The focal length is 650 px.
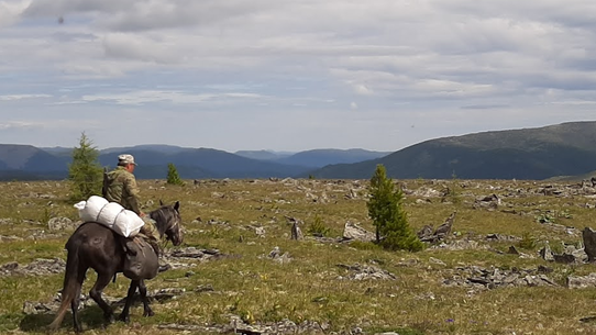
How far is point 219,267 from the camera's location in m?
36.1

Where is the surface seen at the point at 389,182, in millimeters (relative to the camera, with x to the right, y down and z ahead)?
(6808, 1187, 48615)

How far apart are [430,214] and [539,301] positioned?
40.2m

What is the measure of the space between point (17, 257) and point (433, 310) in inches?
957

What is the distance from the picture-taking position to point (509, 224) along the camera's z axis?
64928 millimetres

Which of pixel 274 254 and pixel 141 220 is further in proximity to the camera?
pixel 274 254

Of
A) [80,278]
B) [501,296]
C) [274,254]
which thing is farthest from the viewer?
[274,254]

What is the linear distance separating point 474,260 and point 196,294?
22.8 metres

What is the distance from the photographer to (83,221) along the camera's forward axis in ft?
77.8

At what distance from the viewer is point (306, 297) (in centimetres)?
2986

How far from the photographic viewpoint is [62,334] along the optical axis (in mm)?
22832

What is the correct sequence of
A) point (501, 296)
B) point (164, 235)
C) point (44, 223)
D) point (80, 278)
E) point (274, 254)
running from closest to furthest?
point (80, 278) < point (164, 235) < point (501, 296) < point (274, 254) < point (44, 223)

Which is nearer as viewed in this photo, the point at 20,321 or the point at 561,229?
the point at 20,321

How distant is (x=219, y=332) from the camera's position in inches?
967

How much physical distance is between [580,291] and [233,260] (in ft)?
62.7

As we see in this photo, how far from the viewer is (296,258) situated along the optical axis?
41262 millimetres

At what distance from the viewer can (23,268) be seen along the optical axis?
3472 centimetres

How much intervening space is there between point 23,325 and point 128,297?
3.80m

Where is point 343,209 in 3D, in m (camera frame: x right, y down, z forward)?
(5.22, 4.90, 75.42)

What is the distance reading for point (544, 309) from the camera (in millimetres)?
30372

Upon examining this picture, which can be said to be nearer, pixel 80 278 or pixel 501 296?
pixel 80 278

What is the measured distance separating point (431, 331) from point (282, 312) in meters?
6.10

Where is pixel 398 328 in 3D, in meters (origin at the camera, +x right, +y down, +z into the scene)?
(3.99, 6.47, 26.15)
